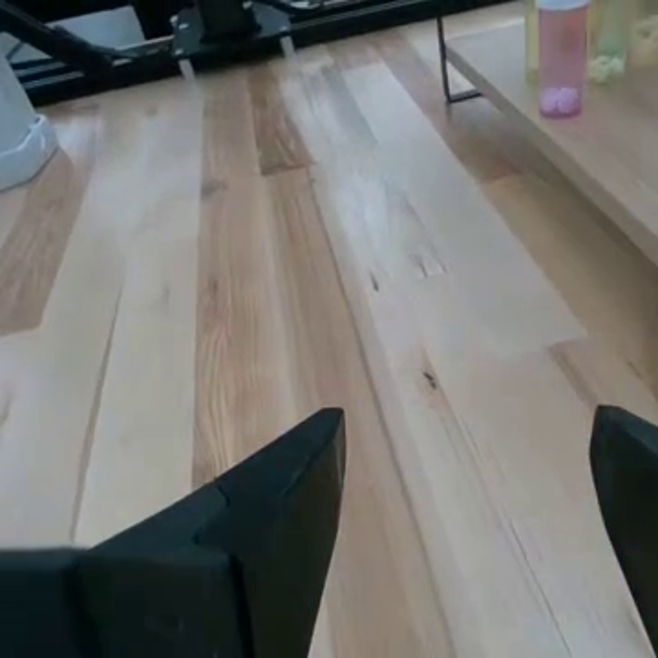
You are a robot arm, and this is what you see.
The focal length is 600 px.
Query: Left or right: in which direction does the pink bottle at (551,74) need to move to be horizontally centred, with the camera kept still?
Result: Left
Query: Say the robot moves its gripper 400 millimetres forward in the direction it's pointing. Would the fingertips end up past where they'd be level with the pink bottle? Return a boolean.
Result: True
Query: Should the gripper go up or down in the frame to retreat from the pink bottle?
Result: Down
